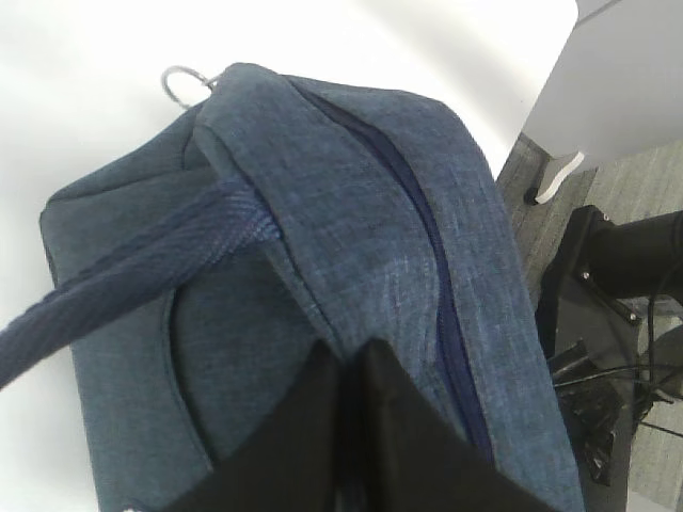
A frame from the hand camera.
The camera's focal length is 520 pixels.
Quick one: depth of the point at x=242, y=323?
Answer: 12.1 cm
what depth is the point at x=645, y=31 at
Answer: 116.4 cm
Find the distance between the point at x=315, y=422 and the point at x=645, y=31.
Answer: 136.2 cm
Distance of the point at x=291, y=432 from the lens?
Answer: 8.1 cm
Tell me the distance from the viewpoint to the point at x=217, y=59.
Answer: 42.0 cm
Please report the distance between the lens and the point at x=5, y=96.
Answer: 34.8 cm
the camera and the point at x=530, y=254 more than 77 cm apart?
Answer: yes
